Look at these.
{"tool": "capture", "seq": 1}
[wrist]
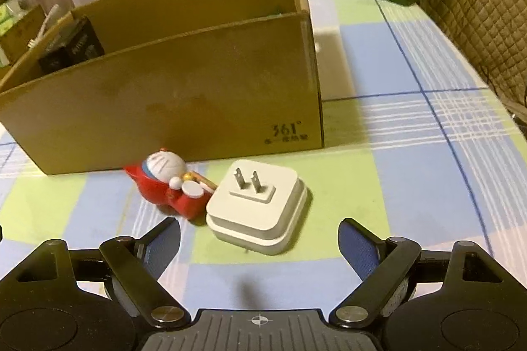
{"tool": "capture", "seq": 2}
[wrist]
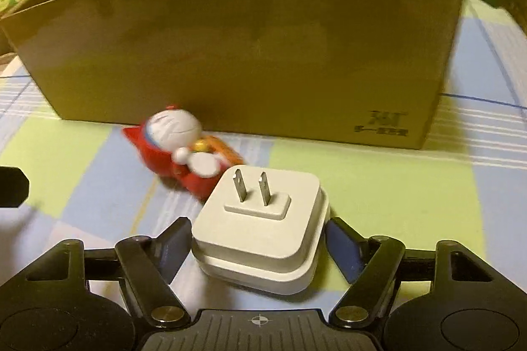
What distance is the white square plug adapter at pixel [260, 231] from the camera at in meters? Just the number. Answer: 0.123
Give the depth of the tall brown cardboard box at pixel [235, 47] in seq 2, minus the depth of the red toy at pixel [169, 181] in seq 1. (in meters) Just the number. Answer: -0.065
